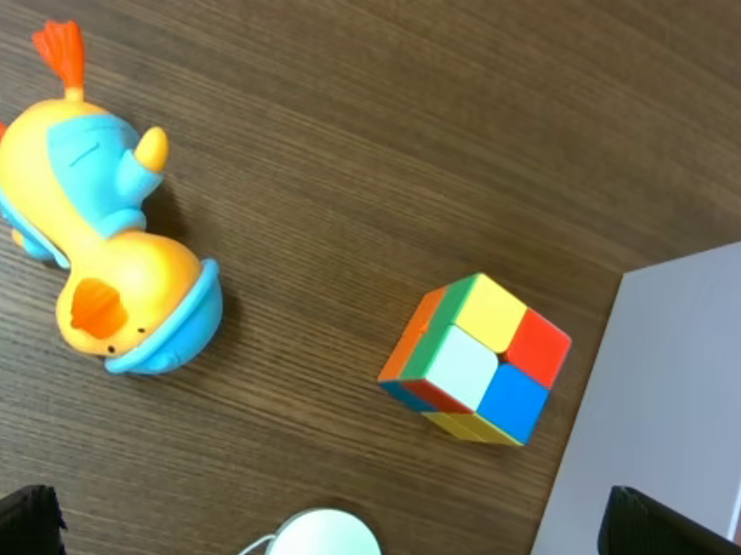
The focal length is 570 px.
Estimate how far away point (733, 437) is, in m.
0.197
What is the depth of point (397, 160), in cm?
27.7
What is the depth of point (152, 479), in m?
0.223
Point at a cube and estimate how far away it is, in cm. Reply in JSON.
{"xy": [477, 357], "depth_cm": 21.6}
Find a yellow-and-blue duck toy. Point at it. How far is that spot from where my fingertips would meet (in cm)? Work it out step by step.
Where the fingertips would meet: at (328, 514), depth ≈ 9.5 cm
Yellow-and-blue duck toy: at (141, 303), depth ≈ 18.5 cm
Forward = object depth - fingertip depth = 18.5 - 9.5 = 9.0 cm
Right of the fingertips ≈ -6.2 cm
Down from the fingertips ≈ -3.7 cm
Distance = sqrt(forward^2 + right^2 + down^2) = sqrt(9.0^2 + (-6.2)^2 + (-3.7)^2) = 11.5 cm
